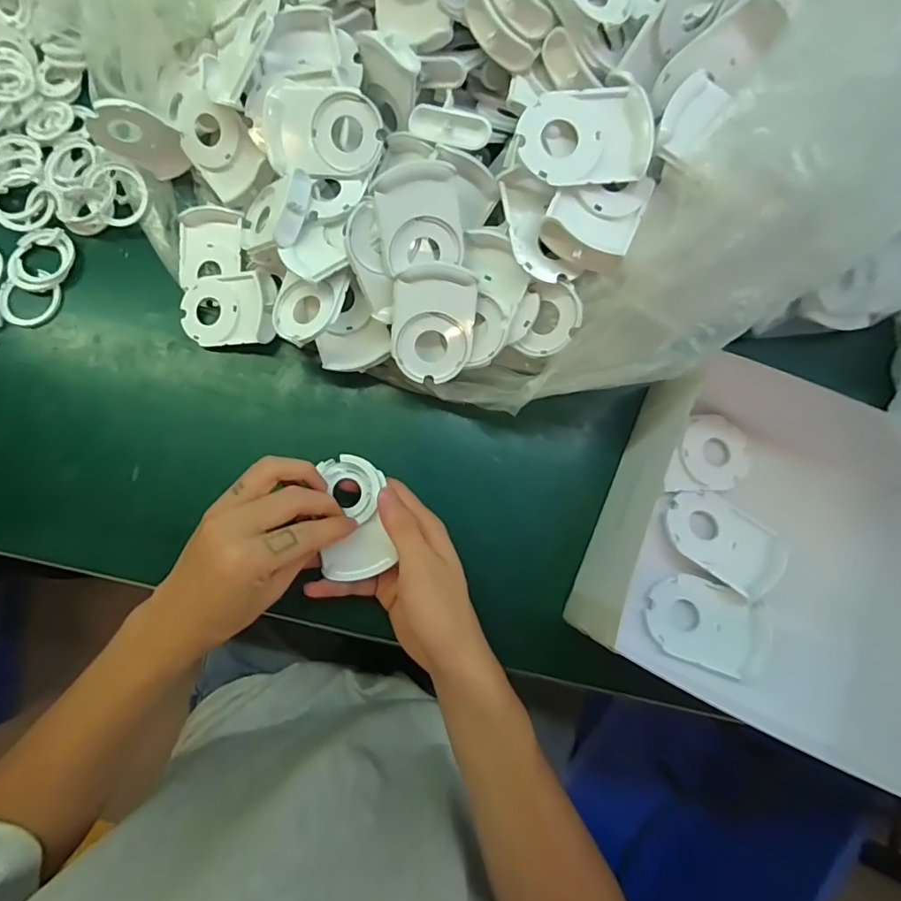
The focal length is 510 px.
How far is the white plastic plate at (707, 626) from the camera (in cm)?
36.4
